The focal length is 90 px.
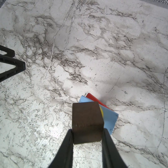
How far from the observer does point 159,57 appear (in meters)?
0.25

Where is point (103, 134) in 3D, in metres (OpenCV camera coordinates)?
(0.018, 0.043, 0.087)

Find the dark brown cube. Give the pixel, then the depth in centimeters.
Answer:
[87,116], 9.2 centimeters

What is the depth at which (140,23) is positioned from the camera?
28.3 cm

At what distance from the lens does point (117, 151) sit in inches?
2.60

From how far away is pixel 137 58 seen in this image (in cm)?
26.7

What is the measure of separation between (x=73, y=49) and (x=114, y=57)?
0.14 metres

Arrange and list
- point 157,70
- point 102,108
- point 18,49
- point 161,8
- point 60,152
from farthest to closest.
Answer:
point 18,49 > point 161,8 > point 157,70 > point 102,108 > point 60,152

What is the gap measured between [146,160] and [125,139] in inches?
2.37

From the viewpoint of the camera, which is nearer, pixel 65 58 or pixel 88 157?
pixel 88 157

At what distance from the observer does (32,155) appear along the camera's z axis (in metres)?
0.29

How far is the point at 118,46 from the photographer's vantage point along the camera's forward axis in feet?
0.94

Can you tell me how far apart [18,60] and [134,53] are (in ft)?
0.95

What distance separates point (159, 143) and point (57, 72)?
13.15 inches

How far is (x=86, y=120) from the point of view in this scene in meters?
0.09

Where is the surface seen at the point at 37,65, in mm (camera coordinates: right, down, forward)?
(-167, -63, 343)

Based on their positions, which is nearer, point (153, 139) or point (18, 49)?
point (153, 139)

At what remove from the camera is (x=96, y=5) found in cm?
33.3
